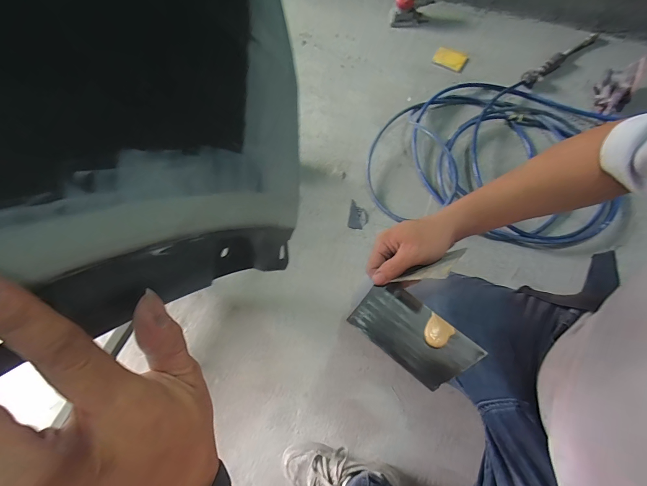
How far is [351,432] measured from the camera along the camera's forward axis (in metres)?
0.749

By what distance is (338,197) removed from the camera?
942 mm

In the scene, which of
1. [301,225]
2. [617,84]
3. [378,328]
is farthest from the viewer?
[617,84]

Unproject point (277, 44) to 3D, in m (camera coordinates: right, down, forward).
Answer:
(-0.035, -0.151, 0.236)

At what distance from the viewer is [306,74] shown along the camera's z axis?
108.8 centimetres

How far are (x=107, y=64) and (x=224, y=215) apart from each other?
0.210 meters

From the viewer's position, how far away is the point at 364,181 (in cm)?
96.3

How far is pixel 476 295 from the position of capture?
52.1 centimetres

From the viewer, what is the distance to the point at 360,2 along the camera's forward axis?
3.946ft

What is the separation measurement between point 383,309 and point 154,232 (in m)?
0.283

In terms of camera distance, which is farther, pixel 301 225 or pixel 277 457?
pixel 301 225

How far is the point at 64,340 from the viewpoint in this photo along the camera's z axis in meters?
0.120

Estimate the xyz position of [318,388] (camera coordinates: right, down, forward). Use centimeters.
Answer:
(-1.4, 37.2, 78.9)

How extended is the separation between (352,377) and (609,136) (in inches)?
26.98

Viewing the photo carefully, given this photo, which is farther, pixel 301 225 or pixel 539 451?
pixel 301 225

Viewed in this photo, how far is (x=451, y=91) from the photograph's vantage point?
110.9 centimetres

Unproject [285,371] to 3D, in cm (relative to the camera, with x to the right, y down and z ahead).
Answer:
(-10.0, 33.7, 80.6)

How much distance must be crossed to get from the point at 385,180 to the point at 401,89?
15.70 inches

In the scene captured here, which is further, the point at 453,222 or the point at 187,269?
the point at 453,222

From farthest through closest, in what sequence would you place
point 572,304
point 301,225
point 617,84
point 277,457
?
1. point 617,84
2. point 301,225
3. point 277,457
4. point 572,304

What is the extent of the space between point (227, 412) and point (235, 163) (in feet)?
2.542

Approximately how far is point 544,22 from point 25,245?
5.673 feet

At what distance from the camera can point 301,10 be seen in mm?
1112
